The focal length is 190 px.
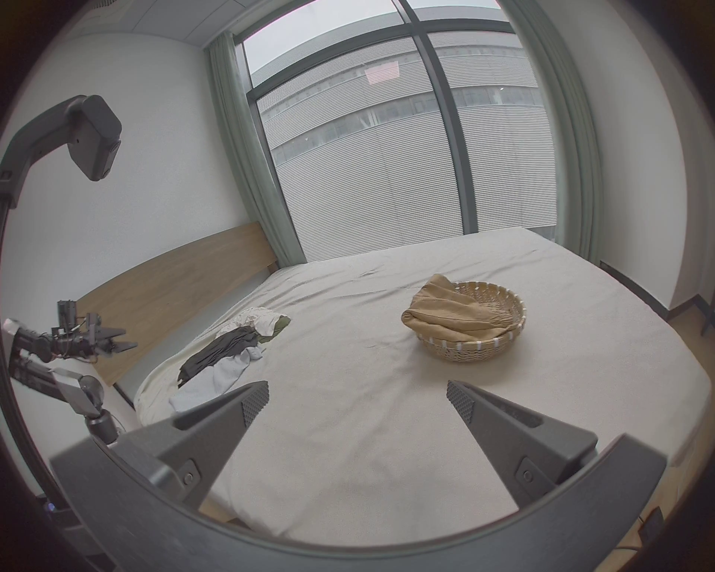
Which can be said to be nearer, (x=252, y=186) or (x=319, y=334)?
(x=319, y=334)

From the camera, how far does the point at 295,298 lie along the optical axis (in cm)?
96.2

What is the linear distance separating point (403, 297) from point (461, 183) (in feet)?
3.256

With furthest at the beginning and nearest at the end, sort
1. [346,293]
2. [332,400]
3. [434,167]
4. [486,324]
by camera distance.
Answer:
[434,167] → [346,293] → [332,400] → [486,324]

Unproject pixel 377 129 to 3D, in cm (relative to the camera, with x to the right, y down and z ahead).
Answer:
(14.6, -111.4, 113.3)

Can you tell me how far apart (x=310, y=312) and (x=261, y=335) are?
21.8 centimetres

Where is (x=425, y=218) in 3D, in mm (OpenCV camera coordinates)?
(511, -507, 1340)

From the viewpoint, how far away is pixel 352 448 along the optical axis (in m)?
0.278

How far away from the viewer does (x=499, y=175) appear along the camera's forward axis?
0.984 m

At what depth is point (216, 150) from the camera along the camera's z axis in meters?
1.148

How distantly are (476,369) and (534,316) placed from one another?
0.811ft

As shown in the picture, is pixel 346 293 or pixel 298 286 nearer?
pixel 346 293

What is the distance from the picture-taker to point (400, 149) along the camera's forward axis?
1168 millimetres

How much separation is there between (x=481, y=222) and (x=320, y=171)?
1.255m

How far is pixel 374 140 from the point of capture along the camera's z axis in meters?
1.174

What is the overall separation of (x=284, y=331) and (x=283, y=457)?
47.2cm

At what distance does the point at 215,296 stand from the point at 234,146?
1219mm

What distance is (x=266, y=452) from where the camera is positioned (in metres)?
0.291

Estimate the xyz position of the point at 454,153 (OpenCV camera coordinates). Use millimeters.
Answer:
(646, -872, 1032)

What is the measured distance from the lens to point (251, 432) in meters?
0.337

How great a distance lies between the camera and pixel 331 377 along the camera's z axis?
0.453 m

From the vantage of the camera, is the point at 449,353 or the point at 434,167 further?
the point at 434,167

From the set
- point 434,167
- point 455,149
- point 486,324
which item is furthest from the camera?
point 434,167
